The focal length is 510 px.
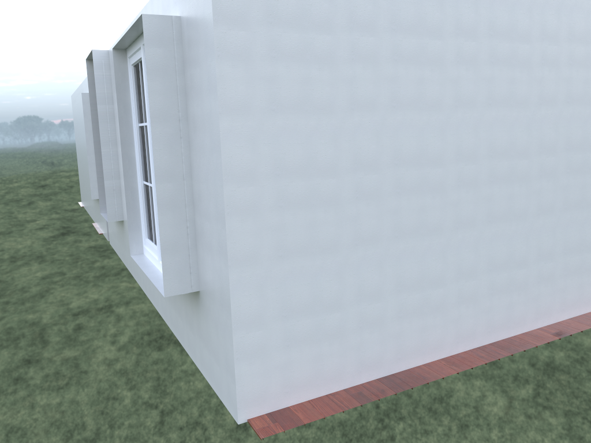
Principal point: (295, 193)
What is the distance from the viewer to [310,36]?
3258 mm

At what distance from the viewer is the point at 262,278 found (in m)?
3.26

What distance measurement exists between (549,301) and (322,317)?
2.34 meters

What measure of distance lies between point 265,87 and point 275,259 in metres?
1.09

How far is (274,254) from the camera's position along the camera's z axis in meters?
3.29

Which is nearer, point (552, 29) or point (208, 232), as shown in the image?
point (208, 232)

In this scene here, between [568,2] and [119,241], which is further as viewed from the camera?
[119,241]

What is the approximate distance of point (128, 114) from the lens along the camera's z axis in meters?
4.90

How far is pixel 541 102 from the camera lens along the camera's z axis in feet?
14.0

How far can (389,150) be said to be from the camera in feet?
11.9

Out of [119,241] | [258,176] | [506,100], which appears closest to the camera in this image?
[258,176]

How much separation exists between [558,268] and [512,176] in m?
1.07

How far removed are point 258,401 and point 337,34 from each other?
2.45 m

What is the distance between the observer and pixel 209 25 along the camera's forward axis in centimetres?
303

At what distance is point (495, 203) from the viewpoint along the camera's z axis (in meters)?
4.15

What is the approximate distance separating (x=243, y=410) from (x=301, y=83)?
2135mm

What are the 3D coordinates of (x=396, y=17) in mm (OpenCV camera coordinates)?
(698, -1216, 3542)

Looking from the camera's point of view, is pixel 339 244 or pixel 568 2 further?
pixel 568 2

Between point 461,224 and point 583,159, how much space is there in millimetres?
1523

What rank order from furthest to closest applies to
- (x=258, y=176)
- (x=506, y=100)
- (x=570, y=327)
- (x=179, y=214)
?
(x=570, y=327) → (x=506, y=100) → (x=179, y=214) → (x=258, y=176)

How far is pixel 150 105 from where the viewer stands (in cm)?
353

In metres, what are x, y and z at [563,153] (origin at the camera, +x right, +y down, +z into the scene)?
(2.34, -0.34, 4.47)

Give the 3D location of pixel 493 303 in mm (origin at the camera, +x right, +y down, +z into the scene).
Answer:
(1643, 916, 4247)
